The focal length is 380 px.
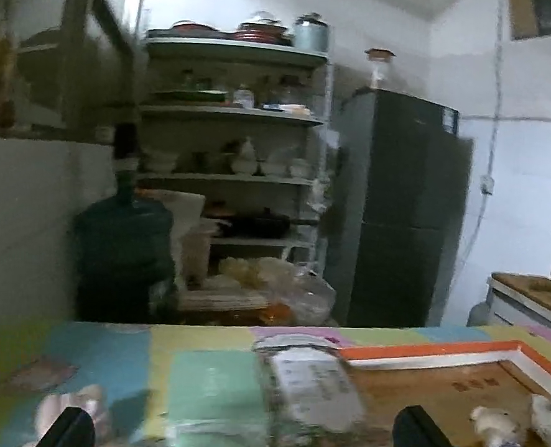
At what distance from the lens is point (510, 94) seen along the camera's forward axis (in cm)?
176.7

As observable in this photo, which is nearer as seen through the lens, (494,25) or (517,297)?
(517,297)

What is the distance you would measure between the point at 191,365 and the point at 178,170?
1883 mm

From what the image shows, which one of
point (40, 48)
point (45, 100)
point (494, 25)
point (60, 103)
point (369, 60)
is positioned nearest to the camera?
point (40, 48)

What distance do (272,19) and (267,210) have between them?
3.712ft

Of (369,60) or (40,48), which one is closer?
(40,48)

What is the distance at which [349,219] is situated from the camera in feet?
7.02

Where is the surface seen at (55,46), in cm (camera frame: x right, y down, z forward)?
(-61.4, -55.7, 89.6)

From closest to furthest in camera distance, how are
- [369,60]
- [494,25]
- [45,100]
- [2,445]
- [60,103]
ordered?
[2,445]
[45,100]
[60,103]
[494,25]
[369,60]

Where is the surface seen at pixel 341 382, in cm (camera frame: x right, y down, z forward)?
(5.2, 11.9, 27.0)

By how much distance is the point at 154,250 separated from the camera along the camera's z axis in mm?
977

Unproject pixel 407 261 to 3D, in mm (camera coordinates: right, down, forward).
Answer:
(767, 199, 2116)

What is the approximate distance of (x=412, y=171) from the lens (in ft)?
6.54

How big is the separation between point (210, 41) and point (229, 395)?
1965mm

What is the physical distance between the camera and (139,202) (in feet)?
3.21

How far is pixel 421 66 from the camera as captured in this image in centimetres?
249.1

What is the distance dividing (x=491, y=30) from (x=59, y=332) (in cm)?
255.0

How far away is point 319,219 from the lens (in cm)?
212.1

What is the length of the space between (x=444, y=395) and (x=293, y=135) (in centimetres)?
205.3

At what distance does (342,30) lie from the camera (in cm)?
233.3

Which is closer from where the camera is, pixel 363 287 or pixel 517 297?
pixel 517 297

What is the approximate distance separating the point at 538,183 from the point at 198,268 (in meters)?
1.70

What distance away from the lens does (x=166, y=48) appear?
1890 millimetres
